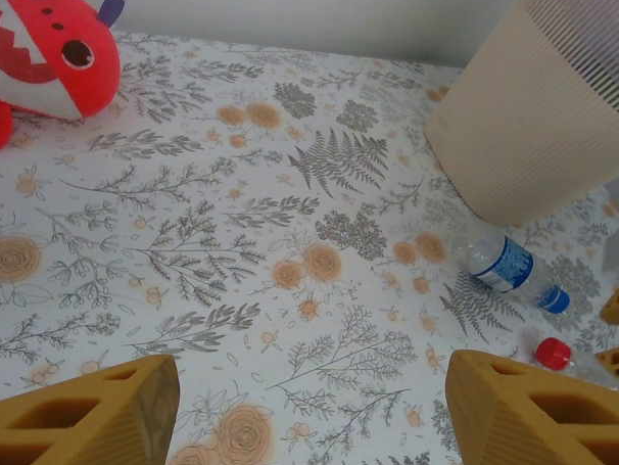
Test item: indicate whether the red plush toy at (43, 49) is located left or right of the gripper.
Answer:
Left
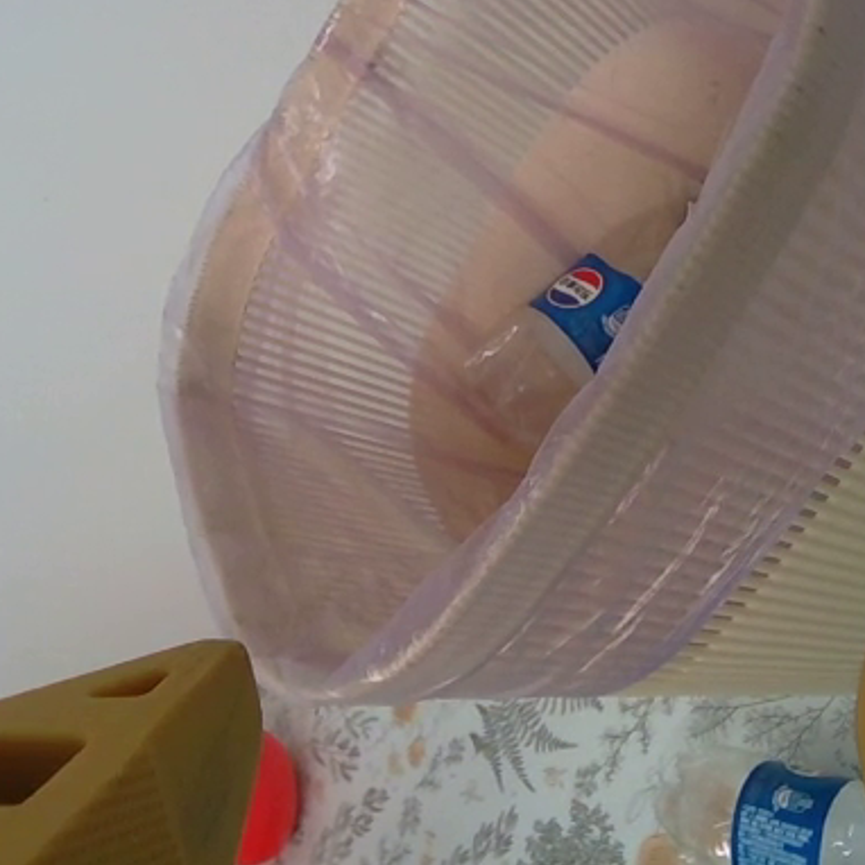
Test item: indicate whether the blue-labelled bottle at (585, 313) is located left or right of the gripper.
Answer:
Right
